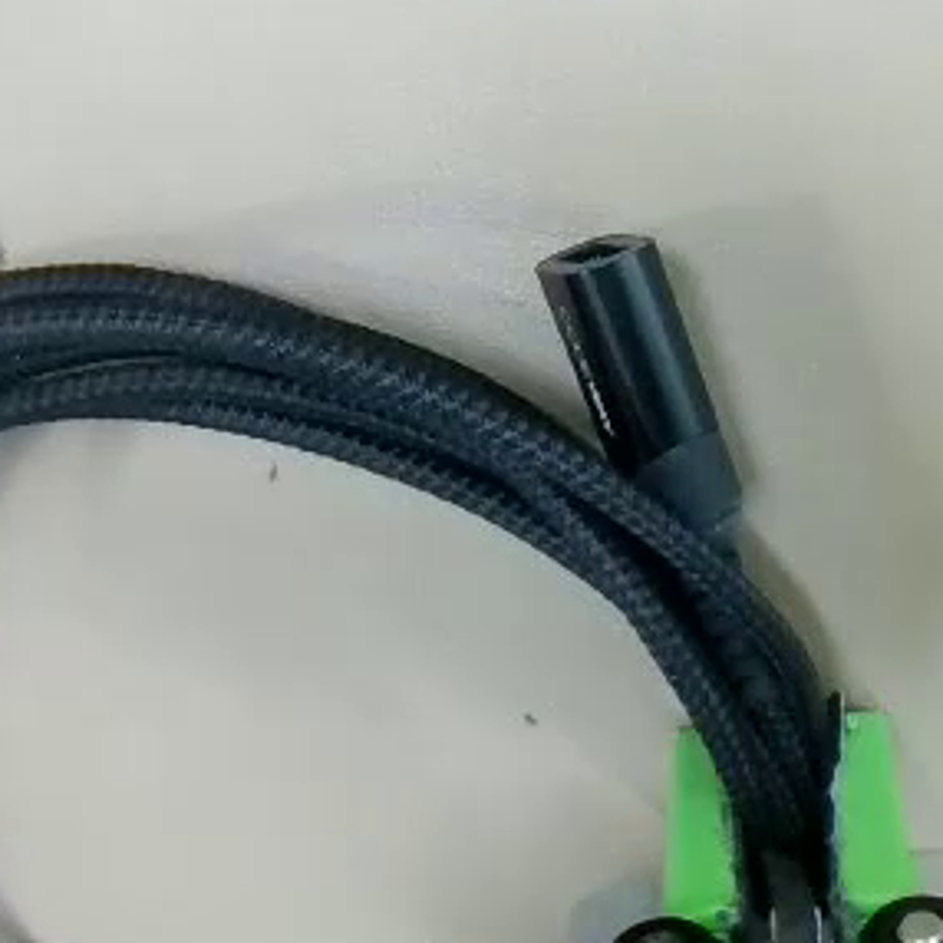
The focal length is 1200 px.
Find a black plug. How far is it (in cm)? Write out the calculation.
Location: (605, 288)
Endpoints: (591, 243), (689, 523)
Apparent size = √((689 − 591)² + (523 − 243)²) = 297 px
True size ≈ 3.2 cm
Distance = focal length × true size ÷ apparent size = 1200 × 3.2 ÷ 297 = 12.9 cm
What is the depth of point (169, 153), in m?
0.13
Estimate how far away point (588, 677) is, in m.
0.15
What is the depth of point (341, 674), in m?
0.15
